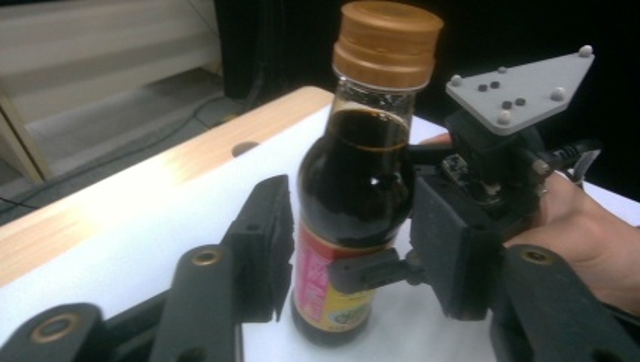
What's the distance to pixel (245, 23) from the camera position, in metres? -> 1.468 m
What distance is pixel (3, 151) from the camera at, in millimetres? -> 1221 mm
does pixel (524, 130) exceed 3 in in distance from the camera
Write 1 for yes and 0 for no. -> 1
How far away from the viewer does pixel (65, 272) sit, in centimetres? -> 28.7 cm
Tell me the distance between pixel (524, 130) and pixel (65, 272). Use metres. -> 0.366 m
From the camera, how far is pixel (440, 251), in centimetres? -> 8.4 cm
